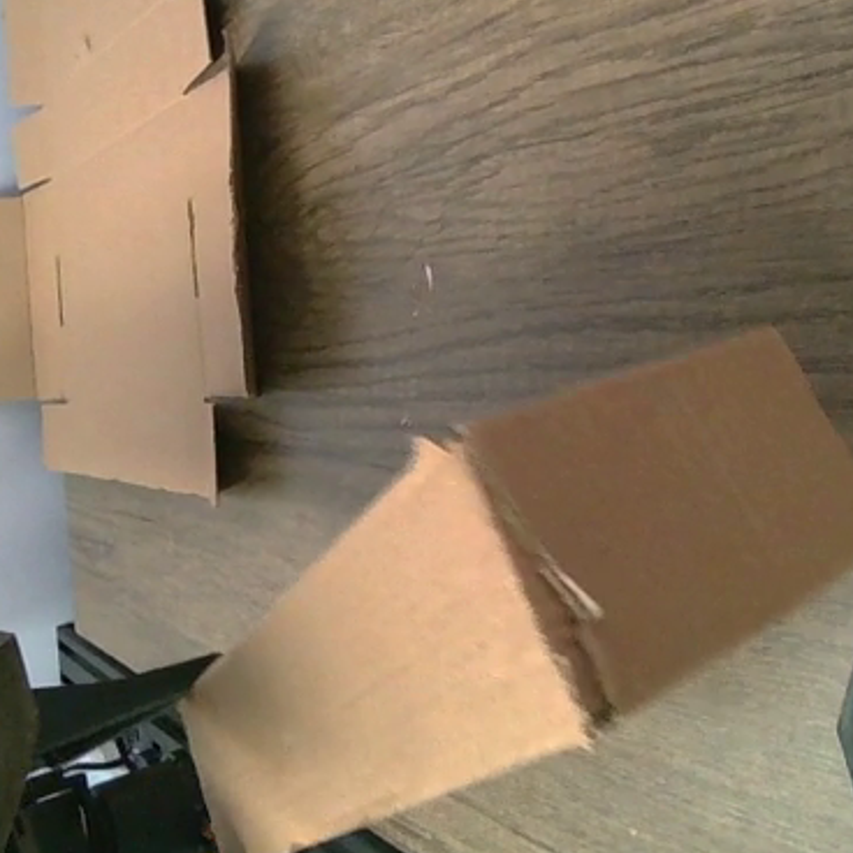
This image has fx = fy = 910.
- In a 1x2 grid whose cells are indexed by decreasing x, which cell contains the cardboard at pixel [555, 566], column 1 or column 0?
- column 0
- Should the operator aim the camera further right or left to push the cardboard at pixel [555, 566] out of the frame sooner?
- left
